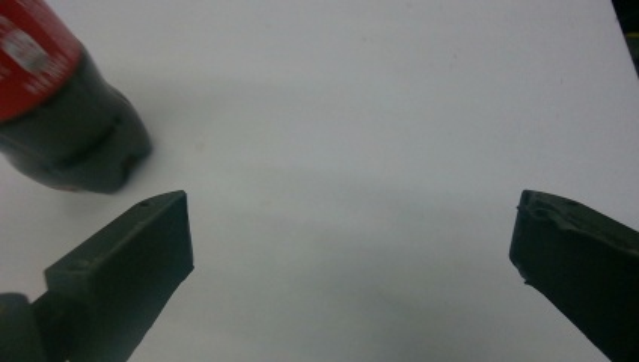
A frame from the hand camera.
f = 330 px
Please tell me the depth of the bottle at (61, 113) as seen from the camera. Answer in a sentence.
The z-distance from the camera to the bottle at (61, 113) is 15.2 cm.

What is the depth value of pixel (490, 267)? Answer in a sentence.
Along the camera's viewing axis, pixel (490, 267) is 14.6 cm out.

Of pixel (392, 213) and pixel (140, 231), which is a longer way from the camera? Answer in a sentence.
Ranking pixel (392, 213) and pixel (140, 231) by depth, the farther comes out as pixel (392, 213).

